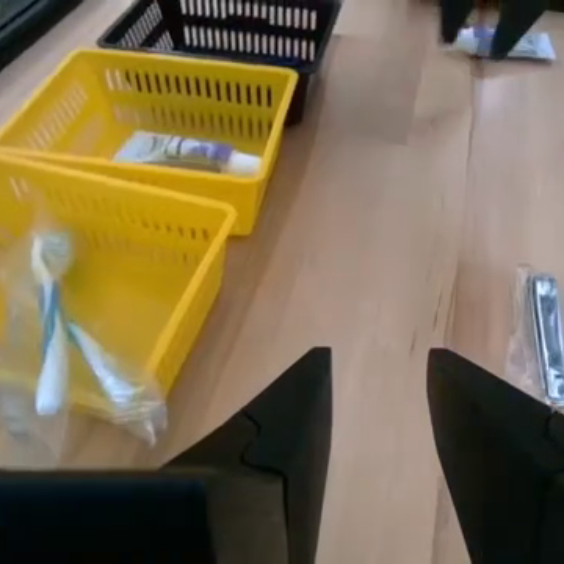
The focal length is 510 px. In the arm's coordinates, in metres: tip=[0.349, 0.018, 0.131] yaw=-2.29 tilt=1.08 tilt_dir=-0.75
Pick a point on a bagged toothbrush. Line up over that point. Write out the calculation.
Bagged toothbrush: pixel (50, 328)
Going straight down, the gripper lands at: (344, 549)
Error right in the picture ≈ -0.117 m
Error up in the picture ≈ 0.061 m
Picture right, in the arm's axes = (cos(yaw), sin(yaw)) = (cos(-2.29), sin(-2.29)) = (-0.659, -0.752)
Picture up, in the arm's axes = (-sin(yaw), cos(yaw)) = (0.752, -0.659)
Move = error right * picture right + error up * picture up = -0.117 * (-0.659, -0.752) + 0.061 * (0.752, -0.659) = (0.123, 0.048) m
Goal = tip + move = (0.349, 0.018) + (0.123, 0.048) = (0.472, 0.066) m
Length of the move = sqrt(0.123^2 + 0.048^2) = 0.132 m
Lined up to begin with (within 0.02 m)? 0.132 >= 0.02, so no
